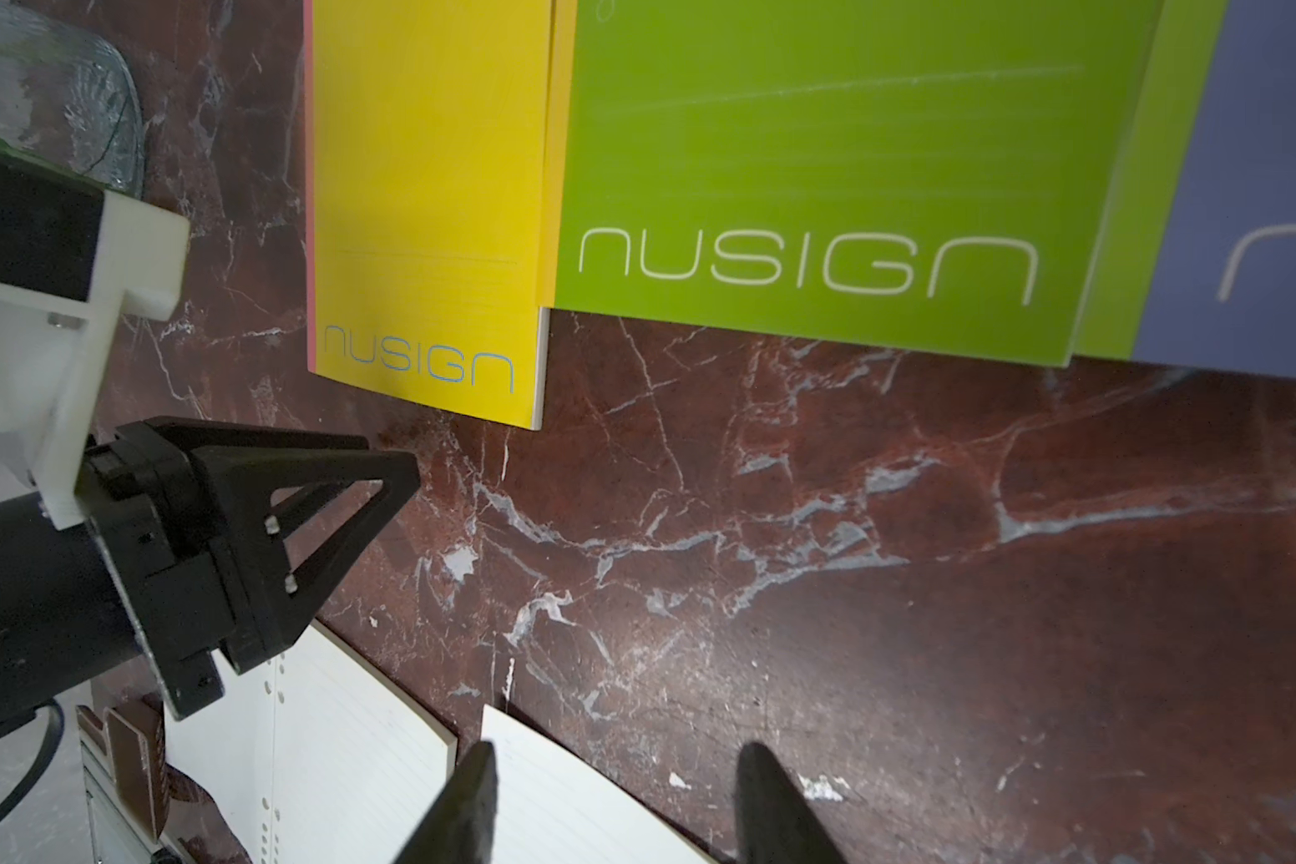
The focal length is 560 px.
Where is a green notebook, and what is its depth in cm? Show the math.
Position in the image: (852, 115)
Endpoints: (570, 110), (1117, 152)
Apparent size = √((1117 − 570)² + (152 − 110)²) = 549 px
Actual size ≈ 13.8 cm
Depth = focal length × actual size ÷ apparent size = 560 × 13.8 ÷ 549 = 14.1 cm
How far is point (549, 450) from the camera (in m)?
0.211
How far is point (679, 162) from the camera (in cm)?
16.0
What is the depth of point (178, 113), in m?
0.334
